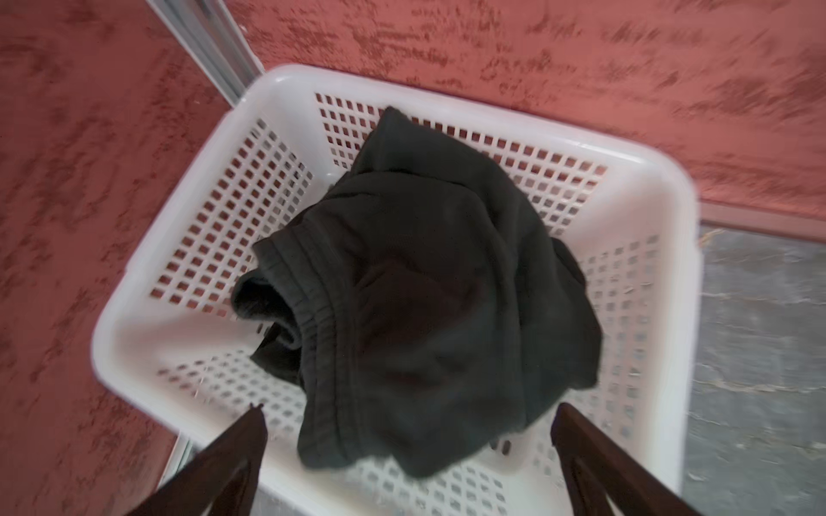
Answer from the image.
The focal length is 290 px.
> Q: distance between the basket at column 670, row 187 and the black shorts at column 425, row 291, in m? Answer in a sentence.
The estimated distance from the black shorts to the basket is 0.172 metres.
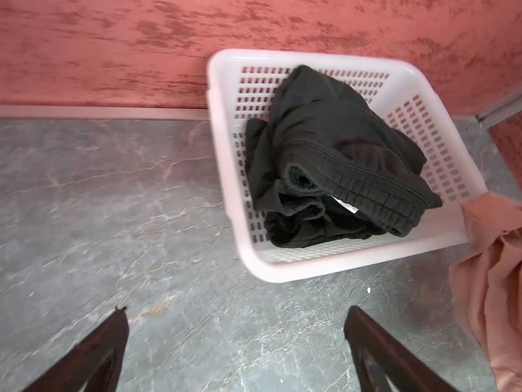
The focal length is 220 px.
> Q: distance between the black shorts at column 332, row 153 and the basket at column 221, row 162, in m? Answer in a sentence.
The estimated distance from the basket to the black shorts is 0.139 metres.
